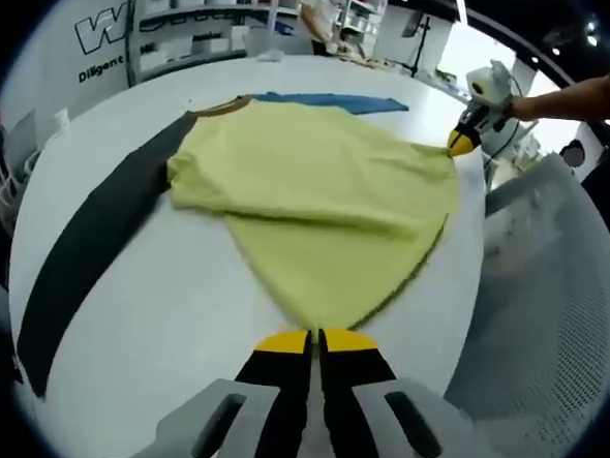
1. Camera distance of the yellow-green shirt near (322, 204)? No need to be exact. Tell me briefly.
Estimated at 20 centimeters.
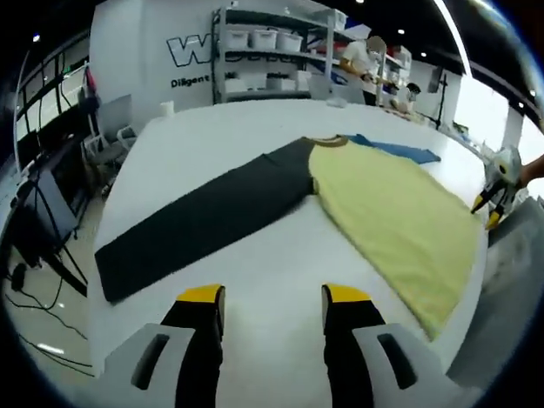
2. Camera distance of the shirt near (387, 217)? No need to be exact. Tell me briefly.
Estimated at 23 centimeters.
